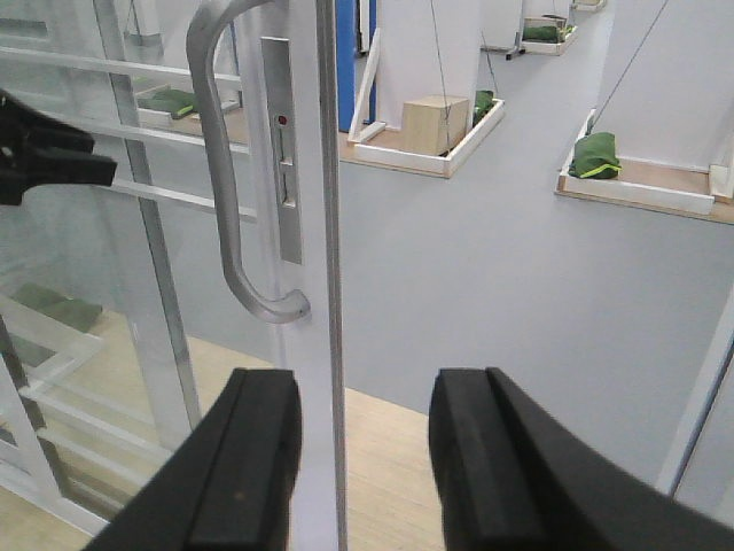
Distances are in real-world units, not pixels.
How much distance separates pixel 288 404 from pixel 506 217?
8.052 feet

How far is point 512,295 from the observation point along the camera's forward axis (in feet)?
6.370

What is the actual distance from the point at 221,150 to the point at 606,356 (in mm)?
1501

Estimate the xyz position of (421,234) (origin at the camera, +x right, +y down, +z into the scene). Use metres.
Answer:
(0.229, -0.088, 2.332)

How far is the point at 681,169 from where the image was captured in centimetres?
273.7

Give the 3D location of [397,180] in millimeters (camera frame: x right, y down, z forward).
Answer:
(159, -378, 2842)

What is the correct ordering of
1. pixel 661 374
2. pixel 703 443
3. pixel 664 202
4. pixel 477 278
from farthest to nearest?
pixel 664 202, pixel 477 278, pixel 661 374, pixel 703 443

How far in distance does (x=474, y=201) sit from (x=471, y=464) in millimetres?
2596

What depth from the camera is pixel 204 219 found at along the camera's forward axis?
2.075 feet

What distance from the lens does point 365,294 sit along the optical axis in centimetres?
194.8

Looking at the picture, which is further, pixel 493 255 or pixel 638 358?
pixel 493 255

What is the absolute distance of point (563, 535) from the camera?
0.238 ft

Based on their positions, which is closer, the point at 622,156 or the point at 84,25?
the point at 84,25

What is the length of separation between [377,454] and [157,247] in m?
0.839

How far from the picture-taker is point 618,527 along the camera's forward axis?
6.7cm

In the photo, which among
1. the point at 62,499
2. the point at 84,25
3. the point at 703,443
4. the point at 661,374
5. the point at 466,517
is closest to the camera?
the point at 466,517

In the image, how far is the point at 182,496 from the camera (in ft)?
0.258

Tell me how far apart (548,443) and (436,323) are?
1742mm

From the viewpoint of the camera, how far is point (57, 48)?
0.618 meters

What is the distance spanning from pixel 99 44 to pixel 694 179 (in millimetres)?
2709

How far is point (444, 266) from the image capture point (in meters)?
2.107

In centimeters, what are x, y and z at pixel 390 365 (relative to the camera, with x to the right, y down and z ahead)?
(7.1, 31.3, 162.5)

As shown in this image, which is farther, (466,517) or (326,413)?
(326,413)
